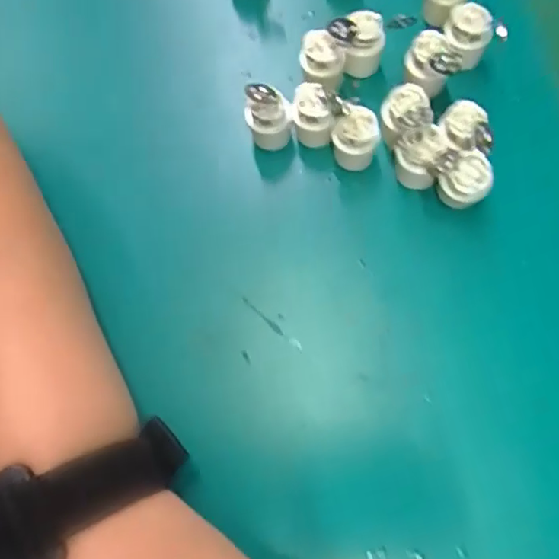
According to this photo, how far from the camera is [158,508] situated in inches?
7.63

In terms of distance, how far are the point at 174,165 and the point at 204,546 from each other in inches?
21.27

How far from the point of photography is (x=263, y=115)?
0.262 m

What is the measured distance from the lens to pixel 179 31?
0.489 metres

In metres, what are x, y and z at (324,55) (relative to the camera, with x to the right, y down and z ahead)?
(0.021, -0.106, 0.269)

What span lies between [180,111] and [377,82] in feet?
1.158

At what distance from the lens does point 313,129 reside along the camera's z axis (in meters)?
0.269

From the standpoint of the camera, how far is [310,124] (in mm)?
267

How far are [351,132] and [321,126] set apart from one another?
0.052 feet

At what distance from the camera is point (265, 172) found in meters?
0.291

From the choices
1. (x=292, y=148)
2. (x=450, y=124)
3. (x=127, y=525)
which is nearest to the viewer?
(x=127, y=525)

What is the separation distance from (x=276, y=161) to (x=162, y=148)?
41.4cm

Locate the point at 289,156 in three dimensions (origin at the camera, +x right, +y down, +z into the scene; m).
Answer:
(0.005, -0.062, 0.287)

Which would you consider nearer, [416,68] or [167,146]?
[416,68]

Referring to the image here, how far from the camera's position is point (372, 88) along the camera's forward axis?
298 mm

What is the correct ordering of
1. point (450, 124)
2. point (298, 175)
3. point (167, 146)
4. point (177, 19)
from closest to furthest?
point (450, 124)
point (177, 19)
point (298, 175)
point (167, 146)

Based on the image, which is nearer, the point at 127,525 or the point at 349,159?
the point at 127,525

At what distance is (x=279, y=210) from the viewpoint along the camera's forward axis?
24.57 inches

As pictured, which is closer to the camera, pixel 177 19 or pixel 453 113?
pixel 453 113

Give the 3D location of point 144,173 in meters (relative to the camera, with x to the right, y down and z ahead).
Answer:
(-0.167, -0.131, 0.703)

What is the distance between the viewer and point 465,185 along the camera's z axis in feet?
0.806

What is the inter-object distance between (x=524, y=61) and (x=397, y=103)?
0.292 feet
